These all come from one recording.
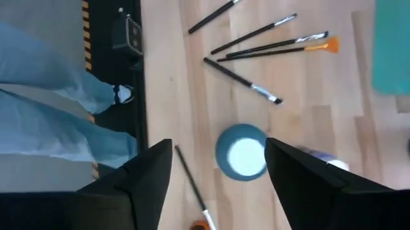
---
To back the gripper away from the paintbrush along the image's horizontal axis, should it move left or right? left
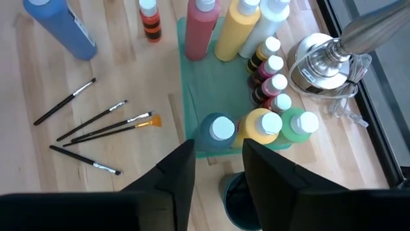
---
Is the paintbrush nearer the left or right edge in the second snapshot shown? left
